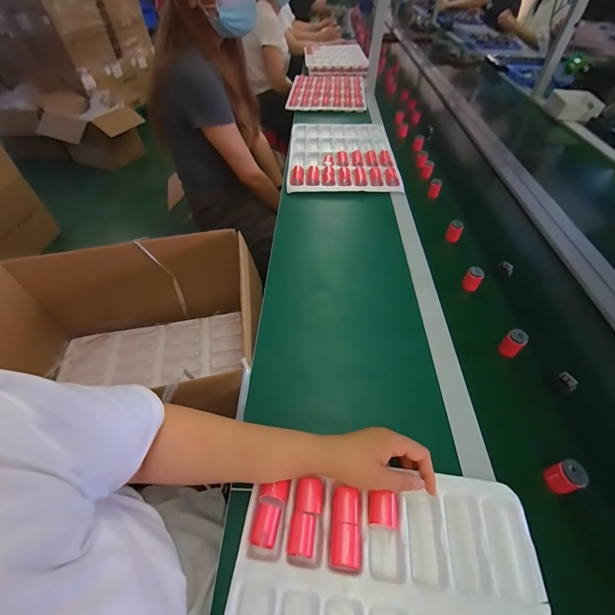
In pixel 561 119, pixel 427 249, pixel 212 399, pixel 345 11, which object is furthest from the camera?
pixel 345 11

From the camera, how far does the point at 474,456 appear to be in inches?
16.36

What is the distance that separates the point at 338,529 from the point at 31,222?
199.8cm

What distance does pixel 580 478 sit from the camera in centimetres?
38.0

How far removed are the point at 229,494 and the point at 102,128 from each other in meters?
2.755

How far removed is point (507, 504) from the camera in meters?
0.367

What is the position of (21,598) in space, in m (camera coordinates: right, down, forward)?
(-0.133, 0.135, 0.145)

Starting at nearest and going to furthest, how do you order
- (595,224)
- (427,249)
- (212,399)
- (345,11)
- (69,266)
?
(212,399) < (69,266) < (427,249) < (595,224) < (345,11)

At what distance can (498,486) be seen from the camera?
377mm

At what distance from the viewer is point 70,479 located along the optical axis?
7.86 inches

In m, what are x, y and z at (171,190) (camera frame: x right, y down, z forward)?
(-0.703, -0.607, 1.617)

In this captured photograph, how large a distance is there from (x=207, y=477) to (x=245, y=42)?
72.02 inches

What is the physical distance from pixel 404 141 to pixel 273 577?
1207mm

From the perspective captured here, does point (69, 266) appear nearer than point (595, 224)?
Yes

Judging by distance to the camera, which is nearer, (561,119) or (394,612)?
(394,612)

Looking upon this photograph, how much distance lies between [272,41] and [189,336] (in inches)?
60.28

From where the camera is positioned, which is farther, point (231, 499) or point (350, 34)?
point (350, 34)

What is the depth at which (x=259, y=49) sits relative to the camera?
1.506m

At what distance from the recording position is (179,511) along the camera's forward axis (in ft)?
1.328

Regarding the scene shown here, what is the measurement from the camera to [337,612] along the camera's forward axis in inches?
12.69

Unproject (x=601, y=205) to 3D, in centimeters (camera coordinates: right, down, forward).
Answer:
(131.3, -45.5, 139.6)

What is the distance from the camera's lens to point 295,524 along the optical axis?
34.6 cm

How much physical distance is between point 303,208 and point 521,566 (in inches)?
29.54
